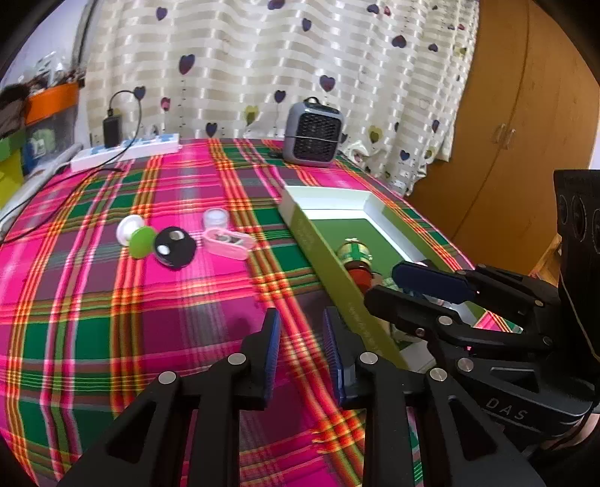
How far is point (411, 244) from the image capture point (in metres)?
0.279

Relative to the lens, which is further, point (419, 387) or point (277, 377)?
point (277, 377)

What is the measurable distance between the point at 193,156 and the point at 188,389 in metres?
0.434

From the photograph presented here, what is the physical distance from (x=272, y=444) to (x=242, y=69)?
0.786 meters

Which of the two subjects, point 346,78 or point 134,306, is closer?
point 134,306

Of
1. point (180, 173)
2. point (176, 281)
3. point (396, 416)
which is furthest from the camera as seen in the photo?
point (180, 173)

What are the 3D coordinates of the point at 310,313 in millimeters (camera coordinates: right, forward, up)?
(10, 190, -49)

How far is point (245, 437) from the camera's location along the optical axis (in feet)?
0.345

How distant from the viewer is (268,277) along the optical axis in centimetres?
20.8

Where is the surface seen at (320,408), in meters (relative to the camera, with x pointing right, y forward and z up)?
(0.014, 0.130, -0.103)

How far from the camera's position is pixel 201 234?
0.231 metres

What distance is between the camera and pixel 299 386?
140mm

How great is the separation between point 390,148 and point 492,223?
539 mm

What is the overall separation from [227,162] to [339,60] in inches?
22.75

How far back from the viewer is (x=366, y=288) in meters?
0.183

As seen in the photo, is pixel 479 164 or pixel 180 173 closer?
pixel 180 173

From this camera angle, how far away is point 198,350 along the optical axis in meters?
0.141

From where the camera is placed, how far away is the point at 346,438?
0.115 m

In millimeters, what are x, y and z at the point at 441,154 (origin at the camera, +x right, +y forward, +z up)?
(664, 856, 468)

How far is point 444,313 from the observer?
0.312 ft

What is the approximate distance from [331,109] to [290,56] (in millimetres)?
333

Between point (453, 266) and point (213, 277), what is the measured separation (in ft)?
1.095

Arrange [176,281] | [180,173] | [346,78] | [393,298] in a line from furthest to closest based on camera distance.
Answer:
1. [346,78]
2. [180,173]
3. [176,281]
4. [393,298]
